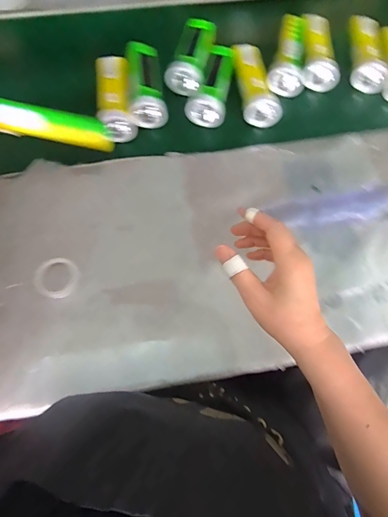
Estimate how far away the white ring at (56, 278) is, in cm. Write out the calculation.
Endpoints: (33, 278), (79, 278)
True span ~ 6.2 cm
Span in pixels = 79 - 33 = 46 px
Focal length ~ 320 px
Depth = focal length * true span / span in pixels = 320 * 6.2 / 46 = 43.1 cm
